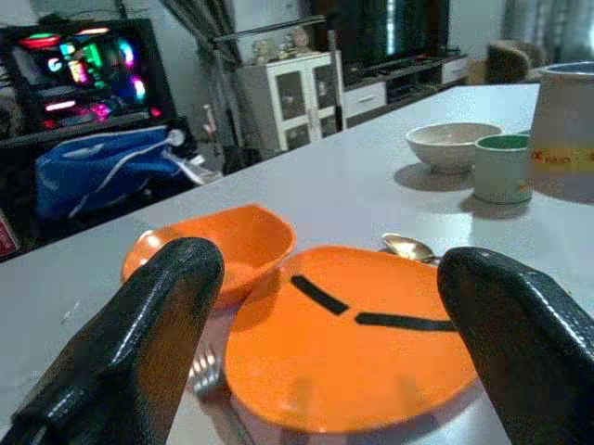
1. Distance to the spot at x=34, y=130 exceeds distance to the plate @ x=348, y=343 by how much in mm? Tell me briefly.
Roughly 734 millimeters.
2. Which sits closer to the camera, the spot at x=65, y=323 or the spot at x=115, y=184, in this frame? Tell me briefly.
The spot at x=65, y=323 is closest.
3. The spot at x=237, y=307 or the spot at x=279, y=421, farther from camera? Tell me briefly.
The spot at x=237, y=307 is further away.
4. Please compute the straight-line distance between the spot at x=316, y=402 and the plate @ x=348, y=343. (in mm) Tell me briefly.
Close to 64 millimeters.
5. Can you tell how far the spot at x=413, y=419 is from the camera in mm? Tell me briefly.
I'd estimate 249 millimeters.
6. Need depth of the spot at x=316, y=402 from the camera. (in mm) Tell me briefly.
Somewhere near 266 millimeters.
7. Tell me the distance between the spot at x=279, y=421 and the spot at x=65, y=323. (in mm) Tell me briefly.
Approximately 302 millimeters.
